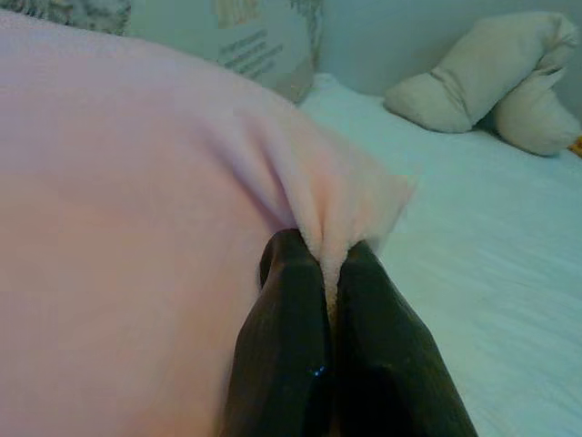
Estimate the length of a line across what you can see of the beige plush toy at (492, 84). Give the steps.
Actual size ~ 35.7 cm
Edges: (396, 84), (556, 84)
Size in the image = 556 - 396 = 160 px
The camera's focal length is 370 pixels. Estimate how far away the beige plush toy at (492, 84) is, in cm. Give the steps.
Depth = focal length * actual size / size in the image = 370 * 35.7 / 160 = 82.6 cm
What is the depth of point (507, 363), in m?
0.367
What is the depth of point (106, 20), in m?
0.333
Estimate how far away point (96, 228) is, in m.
0.099
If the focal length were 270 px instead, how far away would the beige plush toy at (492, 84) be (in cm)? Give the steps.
Depth = focal length * actual size / size in the image = 270 * 35.7 / 160 = 60.2 cm
